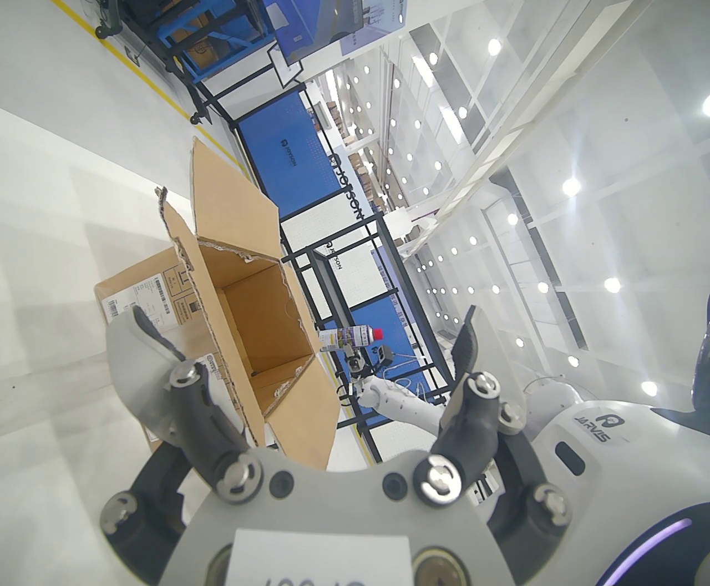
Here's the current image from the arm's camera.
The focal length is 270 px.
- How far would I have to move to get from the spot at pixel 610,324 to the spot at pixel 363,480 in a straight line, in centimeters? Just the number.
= 585.8
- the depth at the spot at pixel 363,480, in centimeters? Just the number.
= 6.0
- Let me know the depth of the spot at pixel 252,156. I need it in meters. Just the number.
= 3.439
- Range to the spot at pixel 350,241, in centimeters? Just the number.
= 331.8
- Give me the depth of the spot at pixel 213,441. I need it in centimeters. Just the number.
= 7.0
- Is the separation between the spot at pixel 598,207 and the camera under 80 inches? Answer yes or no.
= no
